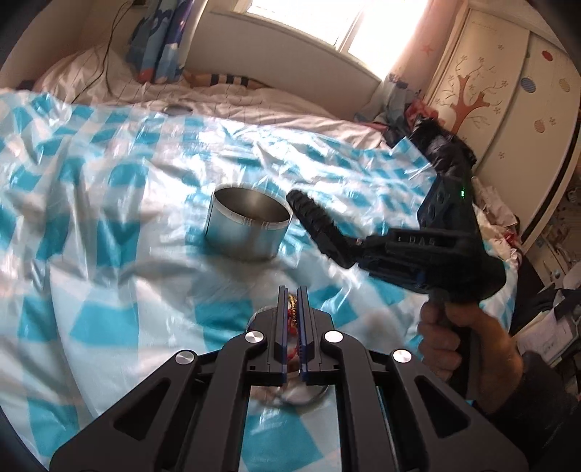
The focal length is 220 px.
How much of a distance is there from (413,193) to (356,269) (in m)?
0.586

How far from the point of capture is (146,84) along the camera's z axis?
53.0 centimetres

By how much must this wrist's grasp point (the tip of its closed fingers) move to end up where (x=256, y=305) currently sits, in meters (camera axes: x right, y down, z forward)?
(-0.031, 0.032, 0.079)

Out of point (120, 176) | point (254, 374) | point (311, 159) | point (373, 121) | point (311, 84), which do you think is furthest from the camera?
point (373, 121)

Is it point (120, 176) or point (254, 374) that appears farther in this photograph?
point (120, 176)

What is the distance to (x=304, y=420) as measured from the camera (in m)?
0.130

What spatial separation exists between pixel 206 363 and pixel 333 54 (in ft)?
4.575

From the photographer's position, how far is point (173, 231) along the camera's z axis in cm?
22.7

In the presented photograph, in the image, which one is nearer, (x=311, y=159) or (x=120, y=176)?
(x=120, y=176)

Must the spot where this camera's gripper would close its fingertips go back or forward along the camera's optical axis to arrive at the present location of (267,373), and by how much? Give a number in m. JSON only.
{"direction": "back", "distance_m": 0.064}

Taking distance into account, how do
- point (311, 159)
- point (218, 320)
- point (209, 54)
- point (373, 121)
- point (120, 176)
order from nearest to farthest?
point (218, 320) → point (120, 176) → point (311, 159) → point (209, 54) → point (373, 121)

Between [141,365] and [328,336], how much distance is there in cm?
12.2

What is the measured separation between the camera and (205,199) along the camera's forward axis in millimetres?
308

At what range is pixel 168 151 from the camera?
37.0 centimetres

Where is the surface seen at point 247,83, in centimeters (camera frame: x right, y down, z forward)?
(-19.7, -73.2, 88.1)

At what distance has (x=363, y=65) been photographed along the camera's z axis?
103.3 centimetres

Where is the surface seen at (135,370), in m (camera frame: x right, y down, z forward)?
(-0.098, 0.085, 0.098)

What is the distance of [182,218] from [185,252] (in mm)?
55

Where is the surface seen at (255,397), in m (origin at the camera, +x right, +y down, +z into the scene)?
(-0.026, 0.123, 0.138)

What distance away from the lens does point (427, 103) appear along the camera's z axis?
1349 millimetres

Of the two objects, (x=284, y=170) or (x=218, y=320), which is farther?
(x=284, y=170)

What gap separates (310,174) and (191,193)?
0.948 feet

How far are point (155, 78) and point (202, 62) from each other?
279mm

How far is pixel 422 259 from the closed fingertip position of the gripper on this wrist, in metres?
0.100

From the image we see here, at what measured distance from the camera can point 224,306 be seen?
0.194 meters

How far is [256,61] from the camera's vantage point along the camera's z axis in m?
0.843

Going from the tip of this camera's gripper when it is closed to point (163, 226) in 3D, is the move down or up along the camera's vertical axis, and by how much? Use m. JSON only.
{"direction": "up", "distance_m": 0.046}
